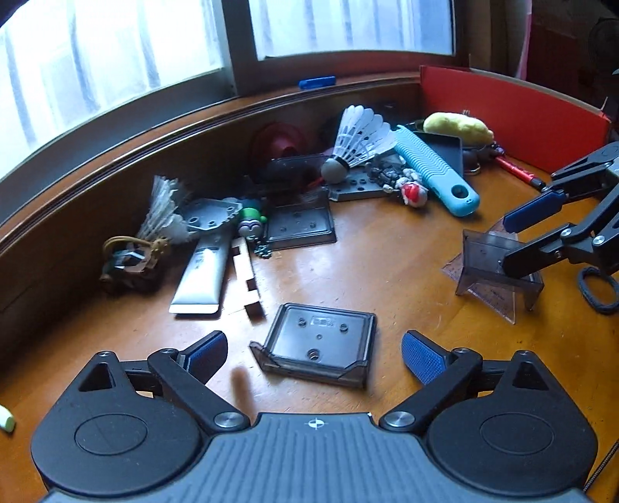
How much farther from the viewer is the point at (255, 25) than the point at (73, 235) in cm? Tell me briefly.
by 21.3 centimeters
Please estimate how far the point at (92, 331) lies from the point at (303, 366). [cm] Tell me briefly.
My estimate is 18.6 centimeters.
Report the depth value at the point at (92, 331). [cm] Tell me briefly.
18.6 centimeters from the camera.
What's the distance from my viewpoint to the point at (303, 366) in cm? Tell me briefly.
It's 14.8 centimeters away.
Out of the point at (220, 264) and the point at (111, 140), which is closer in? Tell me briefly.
It looks like the point at (220, 264) is nearer.
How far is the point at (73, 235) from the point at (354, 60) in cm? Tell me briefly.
Just about 51.3 centimeters.
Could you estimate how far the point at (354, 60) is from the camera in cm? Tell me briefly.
I'd say 43.2 centimeters.
